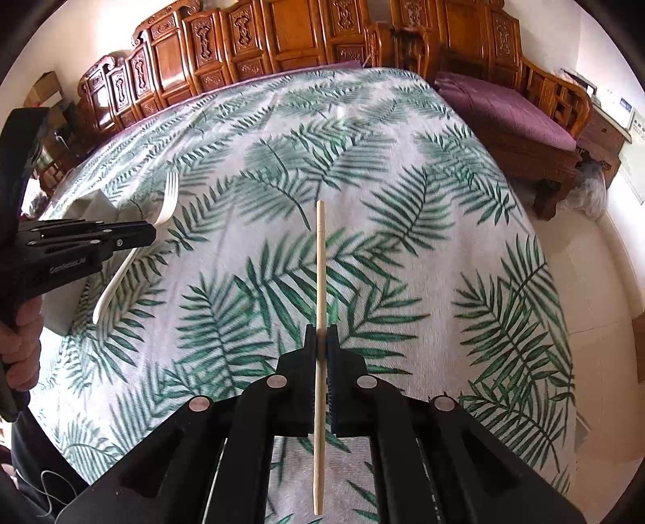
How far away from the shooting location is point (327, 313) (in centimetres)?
16.2

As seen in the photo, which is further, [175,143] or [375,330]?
[175,143]

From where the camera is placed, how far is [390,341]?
147 millimetres

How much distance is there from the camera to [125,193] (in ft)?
0.989

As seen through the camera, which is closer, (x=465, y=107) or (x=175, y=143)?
(x=175, y=143)

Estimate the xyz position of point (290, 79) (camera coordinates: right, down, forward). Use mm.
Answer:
(-72, -450, 449)

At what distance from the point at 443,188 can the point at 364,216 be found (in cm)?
8.9

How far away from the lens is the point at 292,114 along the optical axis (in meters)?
0.328

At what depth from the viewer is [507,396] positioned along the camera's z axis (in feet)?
0.371

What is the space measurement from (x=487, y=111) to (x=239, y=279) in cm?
80.4

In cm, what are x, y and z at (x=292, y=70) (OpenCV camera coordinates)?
(-13.8, -96.0, 88.8)

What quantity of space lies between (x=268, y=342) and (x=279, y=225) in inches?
3.90

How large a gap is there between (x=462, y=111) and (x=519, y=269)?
638mm

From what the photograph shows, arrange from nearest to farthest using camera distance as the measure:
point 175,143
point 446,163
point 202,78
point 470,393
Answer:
point 470,393, point 446,163, point 175,143, point 202,78

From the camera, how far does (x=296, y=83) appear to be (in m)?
0.423

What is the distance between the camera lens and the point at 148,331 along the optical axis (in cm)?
17.0

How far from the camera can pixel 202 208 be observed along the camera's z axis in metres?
0.237

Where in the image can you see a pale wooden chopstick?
(320, 258)
